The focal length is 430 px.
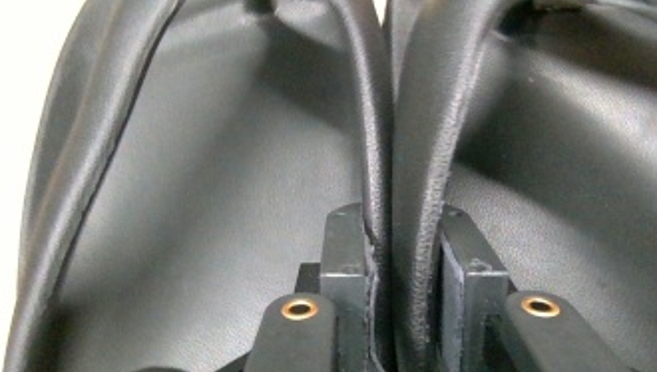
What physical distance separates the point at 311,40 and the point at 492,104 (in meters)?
0.077

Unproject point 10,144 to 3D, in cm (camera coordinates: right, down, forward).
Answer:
(-13.2, -1.7, 19.0)

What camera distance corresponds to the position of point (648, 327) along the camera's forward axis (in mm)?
114

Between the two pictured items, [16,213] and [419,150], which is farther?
[16,213]

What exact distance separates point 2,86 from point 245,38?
0.367 feet

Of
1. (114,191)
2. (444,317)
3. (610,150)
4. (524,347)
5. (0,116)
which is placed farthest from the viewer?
(0,116)

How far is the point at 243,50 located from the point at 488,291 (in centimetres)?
14.9

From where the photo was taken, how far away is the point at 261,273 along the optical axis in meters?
0.145

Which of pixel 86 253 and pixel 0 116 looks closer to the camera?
pixel 86 253

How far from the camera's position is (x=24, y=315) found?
12.9 cm

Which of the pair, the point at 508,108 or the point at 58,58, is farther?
the point at 58,58

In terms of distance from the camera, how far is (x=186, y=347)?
13.3 centimetres

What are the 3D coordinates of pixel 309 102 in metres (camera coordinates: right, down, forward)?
(-0.007, -0.033, 0.172)

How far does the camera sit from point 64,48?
20.1cm

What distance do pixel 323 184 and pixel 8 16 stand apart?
180 mm

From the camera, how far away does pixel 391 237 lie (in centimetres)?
9.3

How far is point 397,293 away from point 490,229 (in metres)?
0.061

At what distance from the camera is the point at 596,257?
127mm

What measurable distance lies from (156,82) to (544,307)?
170 millimetres

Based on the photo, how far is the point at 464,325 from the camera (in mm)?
73

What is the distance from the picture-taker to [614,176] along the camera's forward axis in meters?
0.138

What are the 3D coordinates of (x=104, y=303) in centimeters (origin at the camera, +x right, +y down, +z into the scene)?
(-7.5, 4.0, 14.8)

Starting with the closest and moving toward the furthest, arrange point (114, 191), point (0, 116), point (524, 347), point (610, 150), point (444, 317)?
point (524, 347) → point (444, 317) → point (610, 150) → point (114, 191) → point (0, 116)
